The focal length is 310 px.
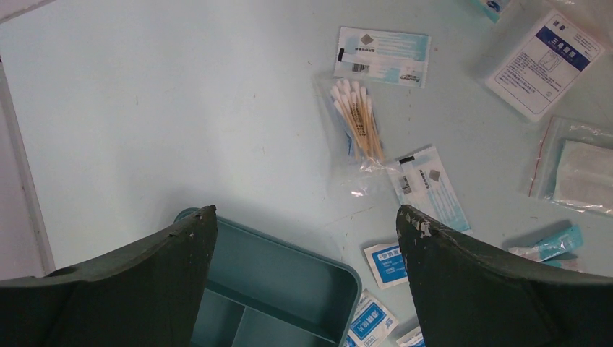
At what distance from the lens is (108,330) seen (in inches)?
2.73

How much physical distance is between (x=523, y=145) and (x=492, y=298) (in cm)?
33.0

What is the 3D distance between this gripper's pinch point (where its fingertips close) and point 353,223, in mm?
209

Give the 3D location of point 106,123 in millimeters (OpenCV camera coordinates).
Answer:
(-256, -64, 391)

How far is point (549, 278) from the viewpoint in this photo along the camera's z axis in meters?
0.062

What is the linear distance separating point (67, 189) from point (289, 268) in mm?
301

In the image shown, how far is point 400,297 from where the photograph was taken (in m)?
0.337

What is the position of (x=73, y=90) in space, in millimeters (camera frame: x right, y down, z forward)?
(-306, -108, 400)

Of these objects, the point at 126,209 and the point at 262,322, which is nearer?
the point at 262,322

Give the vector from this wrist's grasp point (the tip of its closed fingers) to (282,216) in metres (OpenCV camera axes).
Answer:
(-0.029, 0.030, 0.209)

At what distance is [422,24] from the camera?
355mm

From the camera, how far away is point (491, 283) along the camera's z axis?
72 millimetres

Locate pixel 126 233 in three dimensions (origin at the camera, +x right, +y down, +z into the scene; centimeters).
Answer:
(-22.3, 7.3, 37.8)

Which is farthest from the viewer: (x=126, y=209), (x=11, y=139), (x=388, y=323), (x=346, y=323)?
(x=11, y=139)

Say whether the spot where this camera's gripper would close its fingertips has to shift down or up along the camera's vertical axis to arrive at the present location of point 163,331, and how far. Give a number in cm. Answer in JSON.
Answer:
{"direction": "down", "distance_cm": 2.9}

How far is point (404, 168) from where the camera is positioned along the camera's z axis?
346mm

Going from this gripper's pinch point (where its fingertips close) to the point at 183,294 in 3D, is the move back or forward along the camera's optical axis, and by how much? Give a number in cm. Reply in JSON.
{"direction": "back", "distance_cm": 4.0}

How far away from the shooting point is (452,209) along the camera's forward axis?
1.106 feet

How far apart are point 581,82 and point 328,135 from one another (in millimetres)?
278

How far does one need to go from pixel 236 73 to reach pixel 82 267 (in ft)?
1.090

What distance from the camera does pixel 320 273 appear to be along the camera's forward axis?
34.5 centimetres

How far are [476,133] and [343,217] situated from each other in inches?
6.84

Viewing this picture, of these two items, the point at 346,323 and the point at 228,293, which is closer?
the point at 346,323

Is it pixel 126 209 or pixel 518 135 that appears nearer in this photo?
pixel 518 135

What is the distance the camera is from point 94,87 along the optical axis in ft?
1.302

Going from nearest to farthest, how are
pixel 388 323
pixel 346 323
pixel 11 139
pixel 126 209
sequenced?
pixel 346 323, pixel 388 323, pixel 126 209, pixel 11 139

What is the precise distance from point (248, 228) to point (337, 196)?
107mm
